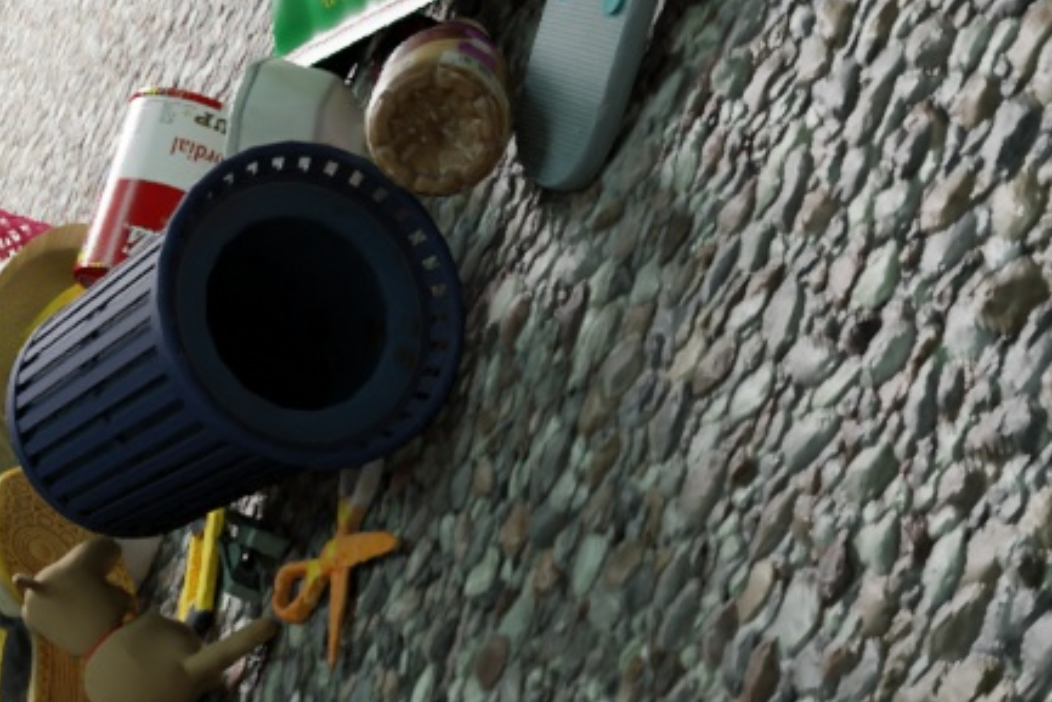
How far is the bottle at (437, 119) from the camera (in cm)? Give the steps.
Opposite edges: (438, 23), (438, 198)
Actual size: about 7.7 cm
Size in the image = 198 - 23 = 175 px
Focal length: about 2230 px
Depth = focal length * actual size / size in the image = 2230 * 7.7 / 175 = 98.1 cm
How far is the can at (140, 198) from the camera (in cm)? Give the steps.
Opposite edges: (157, 87), (90, 283)
Actual size: about 12.4 cm
Size in the image = sqrt((157 - 90)^2 + (283 - 87)^2) = 207 px
Depth = focal length * actual size / size in the image = 2230 * 12.4 / 207 = 133.6 cm
